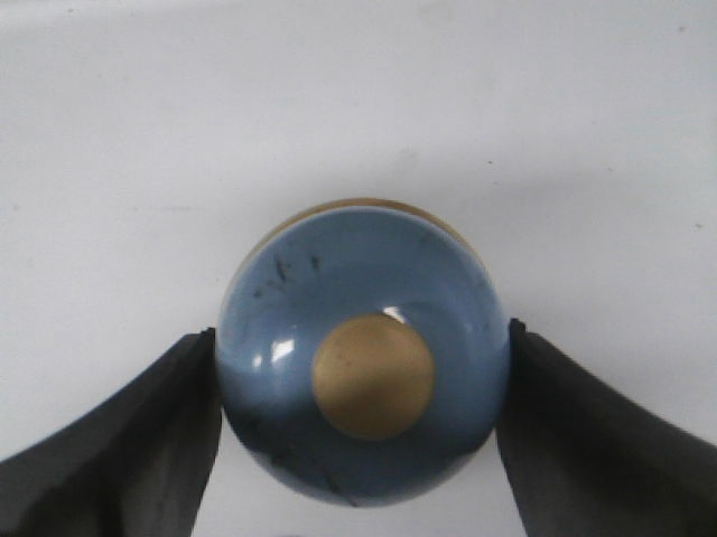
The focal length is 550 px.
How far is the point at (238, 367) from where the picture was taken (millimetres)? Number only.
95
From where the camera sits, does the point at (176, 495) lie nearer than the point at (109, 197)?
Yes
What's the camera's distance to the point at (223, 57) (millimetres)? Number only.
195
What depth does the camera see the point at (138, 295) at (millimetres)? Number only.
191
